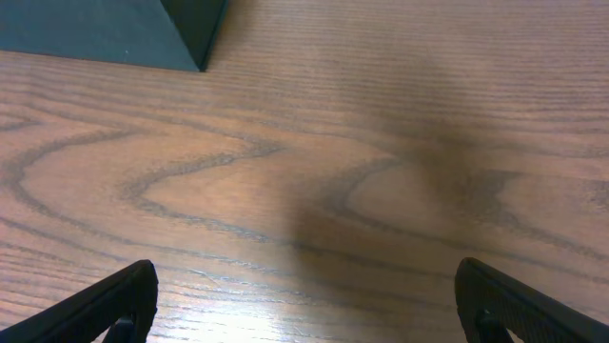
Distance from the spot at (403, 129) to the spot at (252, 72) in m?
0.122m

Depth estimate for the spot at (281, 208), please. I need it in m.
0.203m

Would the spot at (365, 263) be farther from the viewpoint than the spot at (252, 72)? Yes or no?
no

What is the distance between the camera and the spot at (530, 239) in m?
0.187m

